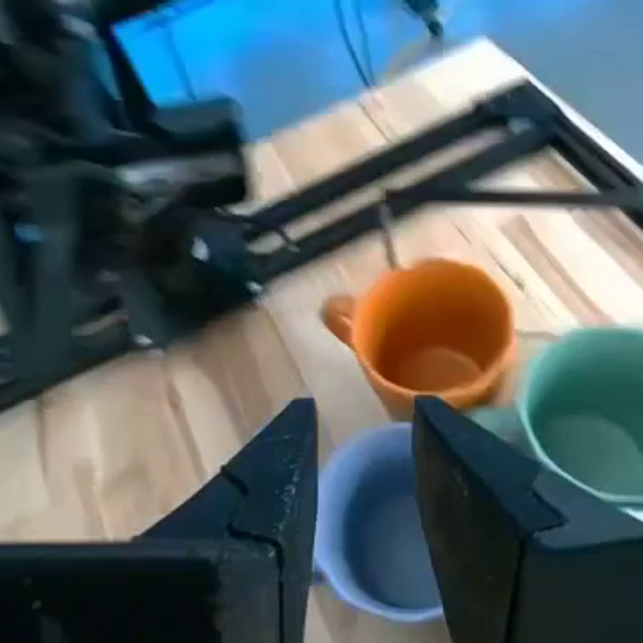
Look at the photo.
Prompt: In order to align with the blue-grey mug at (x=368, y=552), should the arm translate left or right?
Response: right

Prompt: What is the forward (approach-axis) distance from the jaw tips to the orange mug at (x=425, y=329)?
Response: 25.3 centimeters

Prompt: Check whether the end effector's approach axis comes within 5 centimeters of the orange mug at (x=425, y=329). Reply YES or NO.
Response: NO

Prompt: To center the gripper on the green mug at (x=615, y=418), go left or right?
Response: right

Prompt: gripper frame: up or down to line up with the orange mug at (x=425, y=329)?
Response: down

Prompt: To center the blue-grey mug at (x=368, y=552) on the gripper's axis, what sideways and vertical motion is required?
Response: right by 2.3 centimeters, down by 18.9 centimeters

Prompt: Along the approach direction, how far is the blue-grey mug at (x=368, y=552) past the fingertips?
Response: 17.2 centimeters

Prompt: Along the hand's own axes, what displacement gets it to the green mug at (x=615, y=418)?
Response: right by 17.1 centimeters, down by 12.0 centimeters, forward by 20.7 centimeters

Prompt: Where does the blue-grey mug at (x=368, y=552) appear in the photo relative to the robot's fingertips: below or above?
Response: below

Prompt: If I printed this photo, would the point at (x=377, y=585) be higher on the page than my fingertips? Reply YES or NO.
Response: NO

